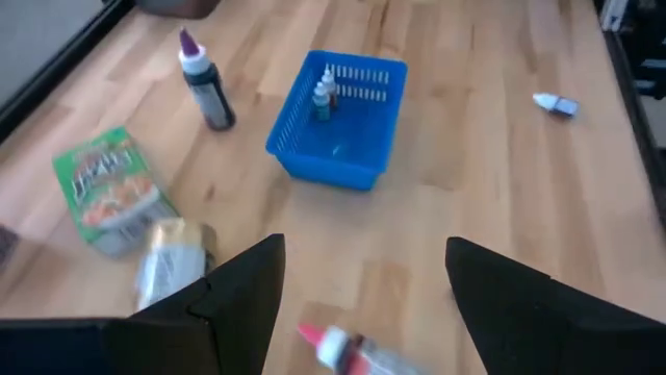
Input: Which half of the photo, right or left, would you crop off to get rid of the small bottle at column 200, row 69?
(a) left
(b) right
Output: a
Input: Sorting detections by x ascending, would the green carton at column 114, row 196 come after or before an object sitting exactly at the image centre?
(a) after
(b) before
Output: b
Input: After a left-right mirror of this image, would the green carton at column 114, row 196 sit in the right or left half?
(a) right
(b) left
Output: a
